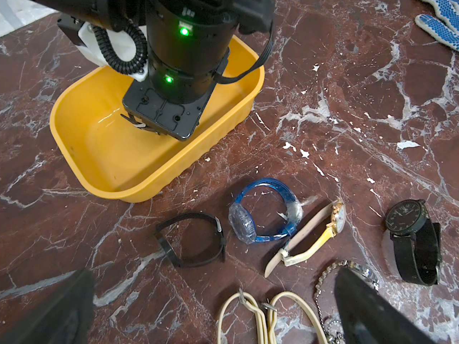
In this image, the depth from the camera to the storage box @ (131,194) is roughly 0.23m.
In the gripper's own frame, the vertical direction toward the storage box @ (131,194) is down.
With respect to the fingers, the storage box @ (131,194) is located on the left.
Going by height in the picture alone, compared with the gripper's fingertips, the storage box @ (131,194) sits higher.
